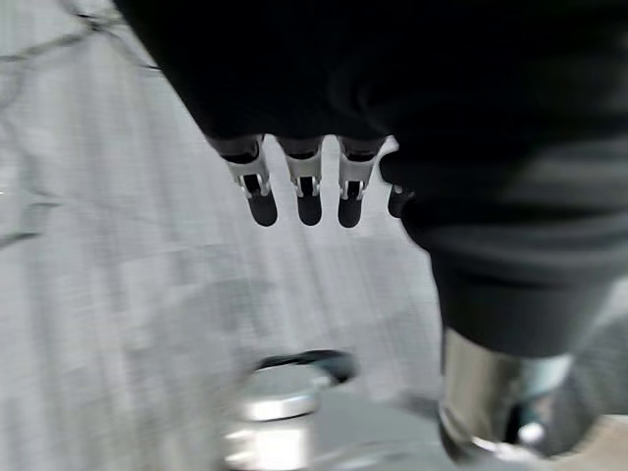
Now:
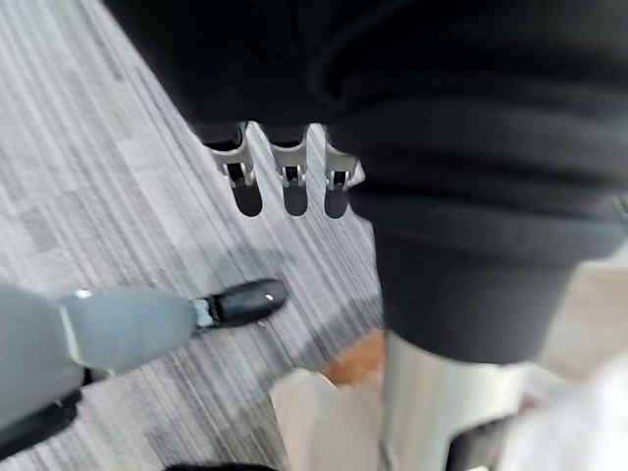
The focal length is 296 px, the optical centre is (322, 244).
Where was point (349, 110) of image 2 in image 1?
on the gripper
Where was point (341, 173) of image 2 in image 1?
on the gripper
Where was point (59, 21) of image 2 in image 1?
hidden
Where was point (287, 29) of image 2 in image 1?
on the gripper
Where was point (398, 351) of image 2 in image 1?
on the gripper
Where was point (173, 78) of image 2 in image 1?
on the gripper
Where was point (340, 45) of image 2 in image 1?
on the gripper
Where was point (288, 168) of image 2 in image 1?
on the gripper
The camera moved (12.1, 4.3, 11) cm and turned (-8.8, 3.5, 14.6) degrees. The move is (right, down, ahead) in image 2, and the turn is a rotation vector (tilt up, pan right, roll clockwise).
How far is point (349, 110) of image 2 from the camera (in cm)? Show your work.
In image 1: it moves with the camera, so can't triangulate
Estimated depth ≈ 6.7 cm
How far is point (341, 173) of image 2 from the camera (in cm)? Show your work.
In image 1: it moves with the camera, so can't triangulate
Estimated depth ≈ 15.6 cm
